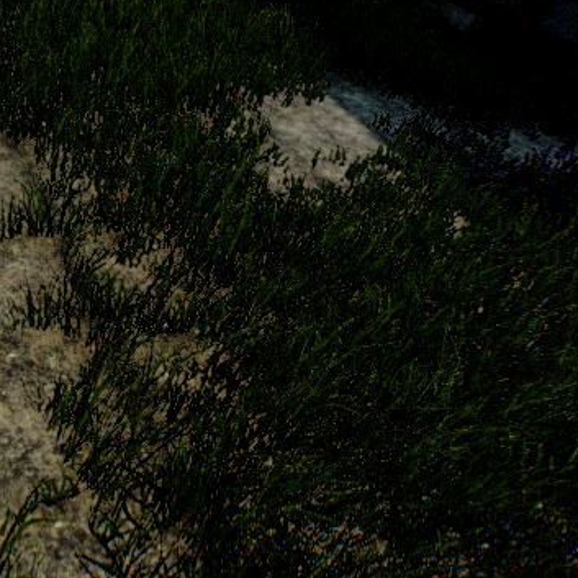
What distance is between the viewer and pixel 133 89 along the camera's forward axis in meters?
5.26

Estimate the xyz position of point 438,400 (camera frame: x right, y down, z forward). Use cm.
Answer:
(95, 71, 377)

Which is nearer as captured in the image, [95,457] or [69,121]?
[95,457]

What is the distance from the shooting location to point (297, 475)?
280 centimetres

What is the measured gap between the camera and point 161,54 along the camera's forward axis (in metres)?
6.35

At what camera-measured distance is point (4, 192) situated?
378 cm

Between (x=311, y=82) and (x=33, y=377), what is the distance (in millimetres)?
6464

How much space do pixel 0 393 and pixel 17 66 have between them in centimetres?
342

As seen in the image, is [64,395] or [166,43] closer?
[64,395]

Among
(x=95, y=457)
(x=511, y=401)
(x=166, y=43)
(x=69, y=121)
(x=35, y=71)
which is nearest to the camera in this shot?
(x=95, y=457)

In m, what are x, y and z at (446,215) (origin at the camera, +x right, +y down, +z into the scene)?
(1.67, -0.85, 6.05)

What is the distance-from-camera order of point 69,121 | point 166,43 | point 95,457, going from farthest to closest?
1. point 166,43
2. point 69,121
3. point 95,457

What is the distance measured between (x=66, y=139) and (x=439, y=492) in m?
3.91

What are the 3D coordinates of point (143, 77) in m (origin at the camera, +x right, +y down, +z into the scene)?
(-1.60, -2.33, 5.37)

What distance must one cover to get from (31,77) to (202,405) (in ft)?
12.5

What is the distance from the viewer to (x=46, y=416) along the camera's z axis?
2.66 metres

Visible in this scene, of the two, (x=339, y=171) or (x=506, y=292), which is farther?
(x=339, y=171)

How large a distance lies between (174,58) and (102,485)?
4919 mm

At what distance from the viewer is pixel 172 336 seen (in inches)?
138

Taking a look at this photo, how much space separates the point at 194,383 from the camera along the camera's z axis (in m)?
3.31

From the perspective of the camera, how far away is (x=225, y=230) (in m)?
4.14

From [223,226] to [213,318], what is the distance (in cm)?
102

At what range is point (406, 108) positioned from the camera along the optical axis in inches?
349
